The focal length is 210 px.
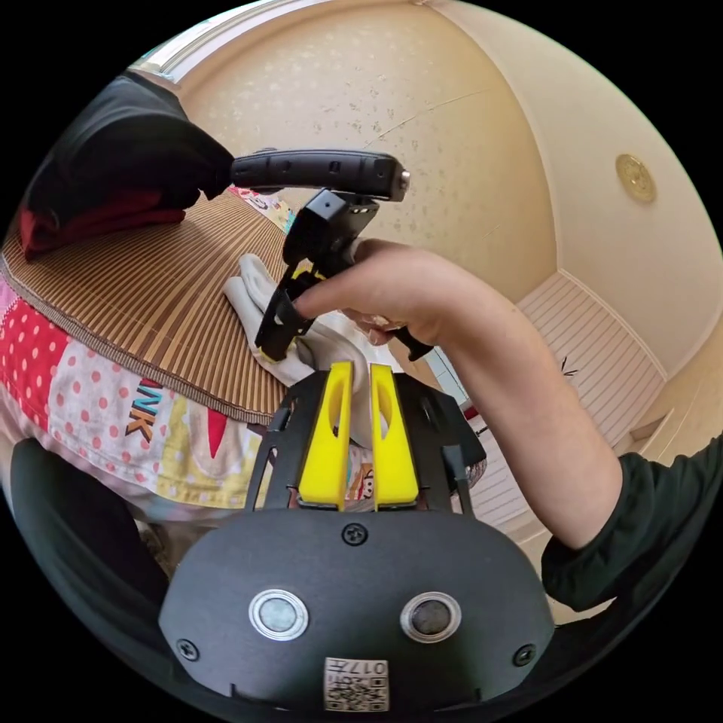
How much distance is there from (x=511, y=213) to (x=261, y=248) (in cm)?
290.3

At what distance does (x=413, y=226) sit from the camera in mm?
1794

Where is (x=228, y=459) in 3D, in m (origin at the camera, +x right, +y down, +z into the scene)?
(-0.151, 0.101, 0.196)

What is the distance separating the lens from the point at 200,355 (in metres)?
0.219

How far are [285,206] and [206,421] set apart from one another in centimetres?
175.9

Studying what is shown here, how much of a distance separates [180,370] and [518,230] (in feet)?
11.158

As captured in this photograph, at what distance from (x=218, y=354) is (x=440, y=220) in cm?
236.2

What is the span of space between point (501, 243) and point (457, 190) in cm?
100.1

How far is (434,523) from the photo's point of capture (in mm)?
48

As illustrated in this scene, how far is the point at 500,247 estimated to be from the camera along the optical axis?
7.065 ft

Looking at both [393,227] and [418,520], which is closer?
[418,520]

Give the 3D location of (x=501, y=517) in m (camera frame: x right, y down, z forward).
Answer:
(1.875, 2.046, 2.110)

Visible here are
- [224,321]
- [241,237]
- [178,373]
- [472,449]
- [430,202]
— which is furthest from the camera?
[430,202]

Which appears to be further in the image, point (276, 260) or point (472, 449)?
point (472, 449)

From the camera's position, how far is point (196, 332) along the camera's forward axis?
0.229 metres

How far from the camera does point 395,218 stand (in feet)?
5.590

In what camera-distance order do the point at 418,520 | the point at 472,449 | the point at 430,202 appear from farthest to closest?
the point at 430,202 → the point at 472,449 → the point at 418,520

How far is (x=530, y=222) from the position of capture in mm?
1922

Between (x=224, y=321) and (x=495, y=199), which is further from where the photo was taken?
(x=495, y=199)

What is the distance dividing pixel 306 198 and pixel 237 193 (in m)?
0.924

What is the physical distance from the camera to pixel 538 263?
8.094 ft

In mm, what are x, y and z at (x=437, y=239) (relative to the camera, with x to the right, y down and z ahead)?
(788, -1367, 1945)

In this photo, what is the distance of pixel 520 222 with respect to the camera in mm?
1912
